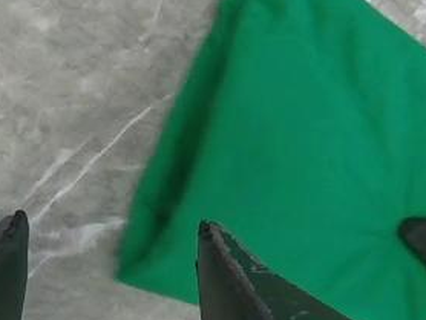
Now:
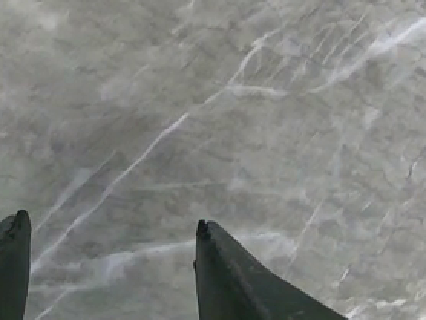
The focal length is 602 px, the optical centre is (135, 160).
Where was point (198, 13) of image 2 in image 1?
[160, 25]
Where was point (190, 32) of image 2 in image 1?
[154, 40]
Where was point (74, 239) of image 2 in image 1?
[55, 210]
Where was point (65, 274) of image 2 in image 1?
[46, 241]
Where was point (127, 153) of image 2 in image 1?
[102, 138]
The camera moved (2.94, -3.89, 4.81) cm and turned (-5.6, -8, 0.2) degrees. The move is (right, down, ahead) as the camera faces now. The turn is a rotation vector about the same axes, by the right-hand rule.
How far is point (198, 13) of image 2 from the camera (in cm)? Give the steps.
Match in image 1: (160, 25)
Lens distortion: small
Without the rotation = (160, 25) rotated by (5.6, 8, -0.2) degrees = (247, -41)
Disparity in y = -41 − 13 = -54 px
Pixels from centre = -41 − 160 = -201 px
Depth = (focal length × move down − pixels from centre × move ahead) / disparity = (602 × (-3.89) − (-201) × 4.81) / (-54) = (-2341.78 − (-966.81)) / (-54) = -1374.97 / (-54) = 25.5 cm
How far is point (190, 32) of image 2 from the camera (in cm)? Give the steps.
Match in image 1: (154, 40)
Lens distortion: small
Without the rotation = (154, 40) rotated by (5.6, 8, -0.2) degrees = (240, -25)
Disparity in y = -25 − 32 = -57 px
Pixels from centre = -25 − 160 = -185 px
Depth = (focal length × move down − pixels from centre × move ahead) / disparity = (602 × (-3.89) − (-185) × 4.81) / (-57) = (-2341.78 − (-889.85)) / (-57) = -1451.93 / (-57) = 25.5 cm
